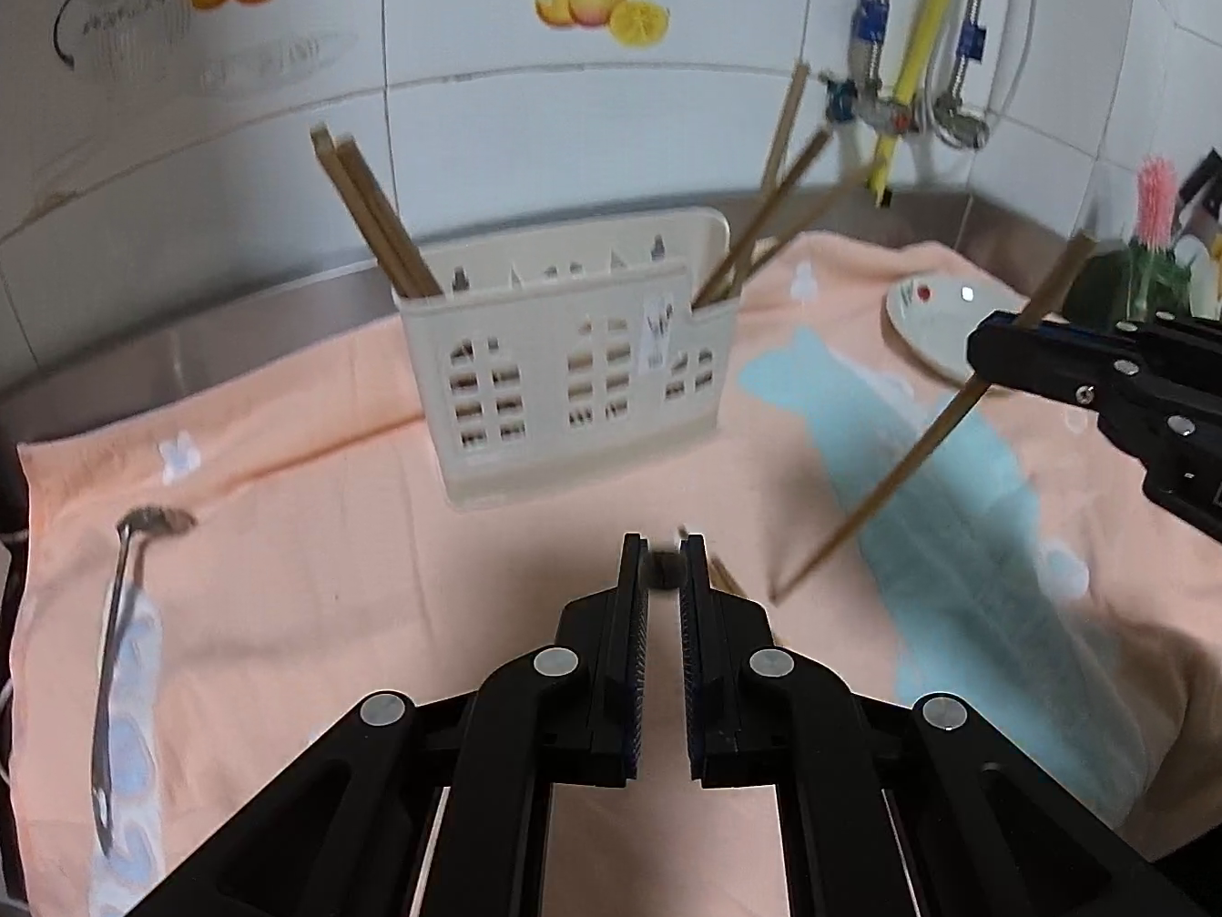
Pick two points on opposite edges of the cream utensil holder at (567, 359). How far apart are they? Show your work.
Actual span ≈ 15.2 cm
Edge pixels: (553, 225), (603, 469)
Span in pixels = sqrt((603 - 553)^2 + (469 - 225)^2) = 249 px
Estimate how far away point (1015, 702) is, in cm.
24.2
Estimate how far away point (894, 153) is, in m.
0.523
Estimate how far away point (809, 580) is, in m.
0.309
